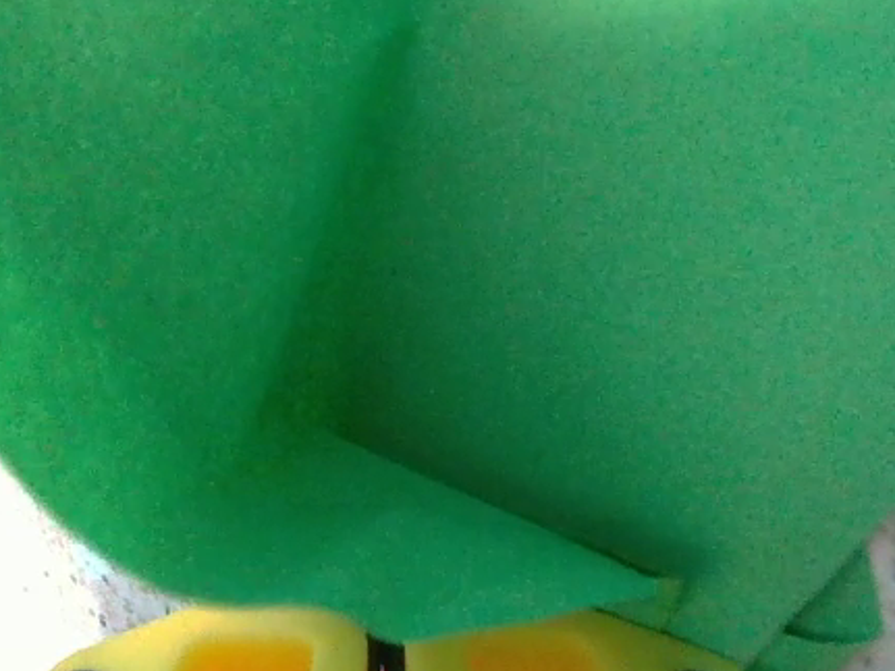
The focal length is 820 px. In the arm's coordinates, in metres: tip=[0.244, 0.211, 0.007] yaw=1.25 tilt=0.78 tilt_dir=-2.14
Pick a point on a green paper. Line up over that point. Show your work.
Green paper: pixel (439, 204)
Where the gripper would land: (405, 576)
Offset right in the picture ≈ 0.007 m
Offset up in the picture ≈ 0.046 m
Picture right, in the arm's axes = (cos(yaw), sin(yaw)) = (cos(1.25), sin(1.25)) = (0.315, 0.949)
Picture up, in the arm's axes = (-sin(yaw), cos(yaw)) = (-0.949, 0.315)
Move = offset right × picture right + offset up × picture up = 0.007 × (0.315, 0.949) + 0.046 × (-0.949, 0.315) = (-0.041, 0.021) m
Goal = tip + move = (0.244, 0.211) + (-0.041, 0.021) = (0.203, 0.232) m
Distance to move = √((-0.041)² + 0.021²) = 0.046 m
Lined up already (within 0.02 m)? 0.046 ≥ 0.02, so no
